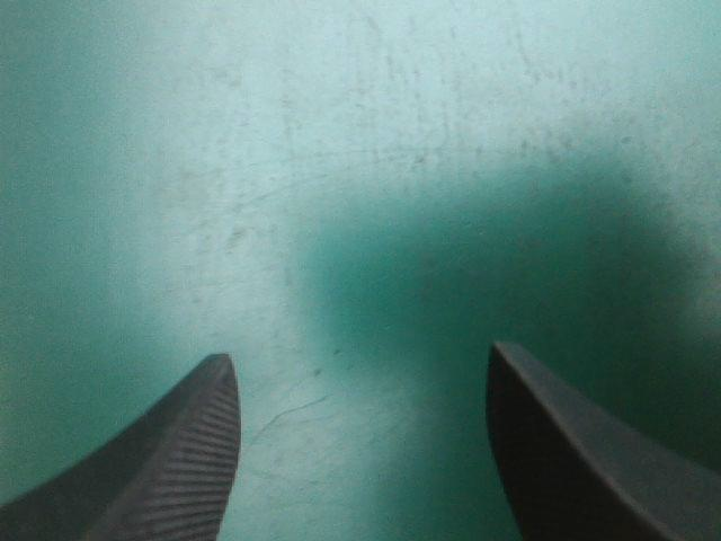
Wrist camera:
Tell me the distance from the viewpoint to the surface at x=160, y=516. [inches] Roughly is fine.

3

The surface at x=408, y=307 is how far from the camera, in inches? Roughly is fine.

12

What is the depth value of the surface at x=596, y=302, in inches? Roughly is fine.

14

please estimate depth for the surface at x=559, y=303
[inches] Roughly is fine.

14

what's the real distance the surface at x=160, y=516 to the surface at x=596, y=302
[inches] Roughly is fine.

13

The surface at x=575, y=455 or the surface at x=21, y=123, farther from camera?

surface at x=21, y=123

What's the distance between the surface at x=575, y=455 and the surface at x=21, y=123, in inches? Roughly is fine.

10

